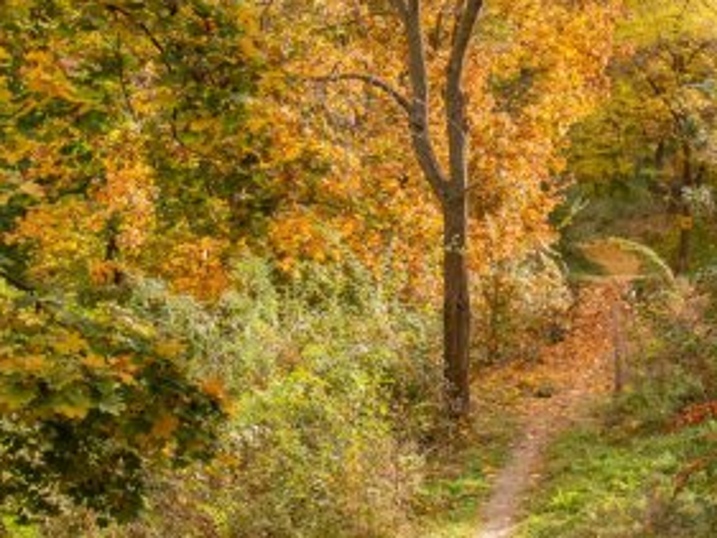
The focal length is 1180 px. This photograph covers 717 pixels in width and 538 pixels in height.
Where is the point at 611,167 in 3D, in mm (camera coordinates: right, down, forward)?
(6285, -2556, 29786)

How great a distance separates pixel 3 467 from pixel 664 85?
21374mm

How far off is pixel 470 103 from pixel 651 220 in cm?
1769

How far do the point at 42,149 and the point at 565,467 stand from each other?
8.58 m

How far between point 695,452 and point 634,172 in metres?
20.4

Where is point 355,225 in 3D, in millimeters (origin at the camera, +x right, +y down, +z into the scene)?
(-22, -284, 7707)

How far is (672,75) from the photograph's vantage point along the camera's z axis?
1000 inches

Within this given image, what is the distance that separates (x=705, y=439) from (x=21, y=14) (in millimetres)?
6386

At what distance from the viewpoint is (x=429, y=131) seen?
16259 millimetres

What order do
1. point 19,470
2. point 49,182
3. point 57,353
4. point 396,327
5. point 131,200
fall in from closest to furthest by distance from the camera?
point 57,353
point 19,470
point 49,182
point 131,200
point 396,327

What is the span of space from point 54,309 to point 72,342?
1.91ft

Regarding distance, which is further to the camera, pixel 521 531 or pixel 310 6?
pixel 310 6

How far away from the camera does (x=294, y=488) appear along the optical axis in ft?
35.3

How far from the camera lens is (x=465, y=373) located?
1583 centimetres

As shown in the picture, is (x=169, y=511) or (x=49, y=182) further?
(x=169, y=511)

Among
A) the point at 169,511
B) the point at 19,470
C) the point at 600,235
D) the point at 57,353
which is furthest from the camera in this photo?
the point at 600,235

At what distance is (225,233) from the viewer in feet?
22.5

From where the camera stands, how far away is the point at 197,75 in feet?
19.3

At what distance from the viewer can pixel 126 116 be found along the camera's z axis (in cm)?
719

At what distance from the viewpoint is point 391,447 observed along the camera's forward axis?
1275 centimetres

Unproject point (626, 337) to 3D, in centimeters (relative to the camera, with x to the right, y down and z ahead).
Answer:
(426, 109, 1907)

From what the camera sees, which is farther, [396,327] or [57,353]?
[396,327]

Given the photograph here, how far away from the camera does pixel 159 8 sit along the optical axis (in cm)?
585
